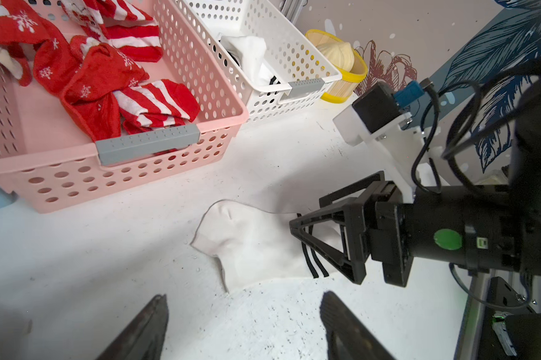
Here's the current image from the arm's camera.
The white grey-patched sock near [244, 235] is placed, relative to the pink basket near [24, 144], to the right in this shot.
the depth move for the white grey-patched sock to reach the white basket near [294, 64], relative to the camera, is farther
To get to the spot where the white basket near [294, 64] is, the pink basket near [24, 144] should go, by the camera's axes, 32.4 cm right, 18.7 cm up and 21.4 cm forward.
